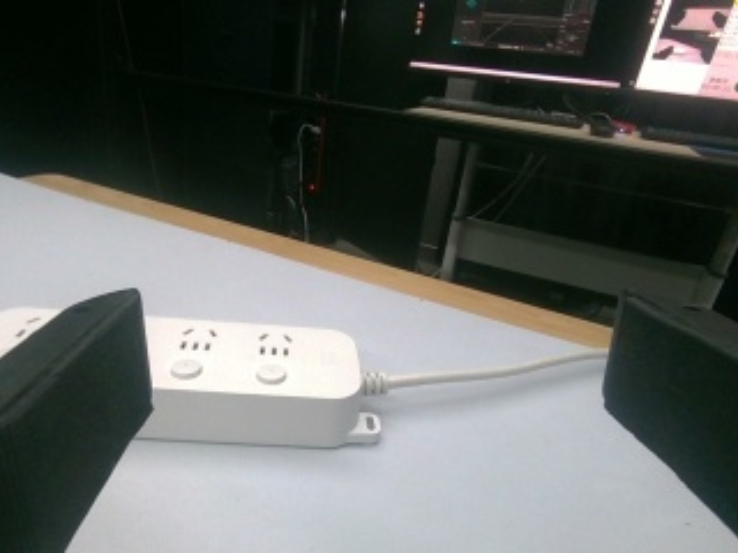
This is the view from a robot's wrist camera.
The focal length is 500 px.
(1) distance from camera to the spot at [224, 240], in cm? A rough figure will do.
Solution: Around 51 centimeters.
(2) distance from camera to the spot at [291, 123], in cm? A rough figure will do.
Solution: Around 184 centimeters.
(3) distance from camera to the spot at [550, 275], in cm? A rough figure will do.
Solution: Around 161 centimeters.
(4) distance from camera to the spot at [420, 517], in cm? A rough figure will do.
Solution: Around 22 centimeters.
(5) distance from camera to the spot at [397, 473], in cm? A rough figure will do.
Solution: Around 24 centimeters.
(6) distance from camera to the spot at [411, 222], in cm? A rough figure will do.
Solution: Around 199 centimeters.
